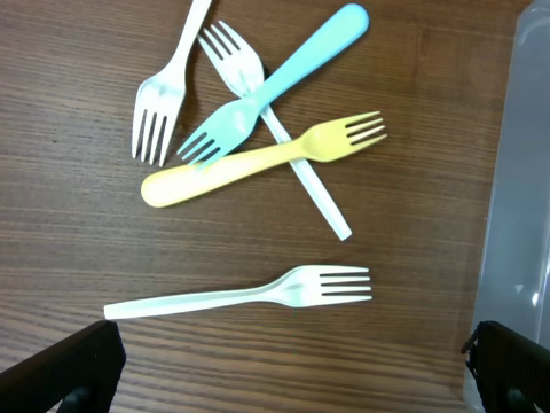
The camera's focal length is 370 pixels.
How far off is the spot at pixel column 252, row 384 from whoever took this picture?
24.1 centimeters

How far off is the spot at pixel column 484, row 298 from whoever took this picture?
24.7 centimeters

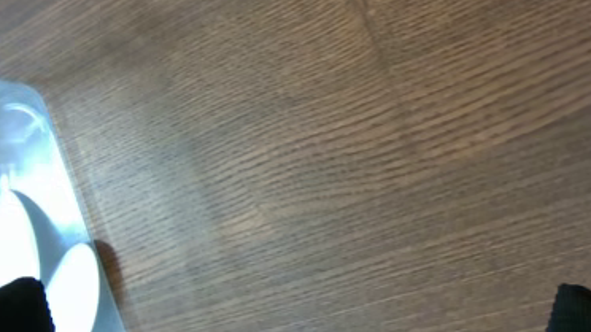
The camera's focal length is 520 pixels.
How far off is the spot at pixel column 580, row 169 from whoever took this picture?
19.3 centimeters

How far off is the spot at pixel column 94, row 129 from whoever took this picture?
26.0 centimeters

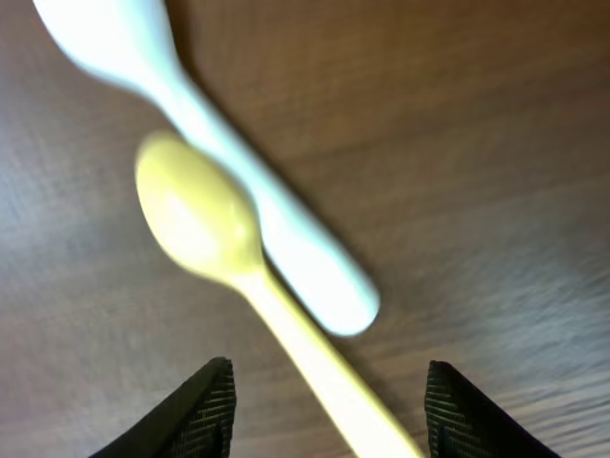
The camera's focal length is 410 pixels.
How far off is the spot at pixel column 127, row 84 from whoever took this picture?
13.7 centimeters

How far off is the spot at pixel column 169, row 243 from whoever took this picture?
14.3 centimeters

